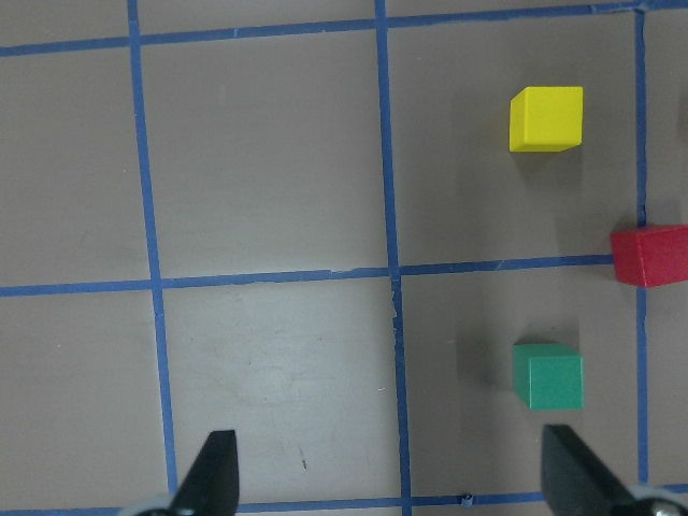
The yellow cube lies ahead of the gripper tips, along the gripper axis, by 29.2cm.
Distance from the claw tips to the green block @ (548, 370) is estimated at 33.4cm.
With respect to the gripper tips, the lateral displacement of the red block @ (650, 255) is 25.2cm right.
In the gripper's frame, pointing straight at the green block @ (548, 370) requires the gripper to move down.
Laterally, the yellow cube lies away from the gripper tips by 15.8cm right.
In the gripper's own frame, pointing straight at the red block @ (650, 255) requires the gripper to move up.
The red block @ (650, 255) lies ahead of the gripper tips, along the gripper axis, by 28.4cm.
